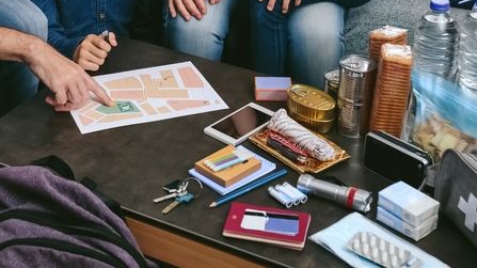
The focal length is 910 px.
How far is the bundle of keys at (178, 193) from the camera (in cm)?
134.9
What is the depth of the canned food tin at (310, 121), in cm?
151.8
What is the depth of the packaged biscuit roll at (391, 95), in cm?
144.2
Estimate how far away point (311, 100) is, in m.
1.523
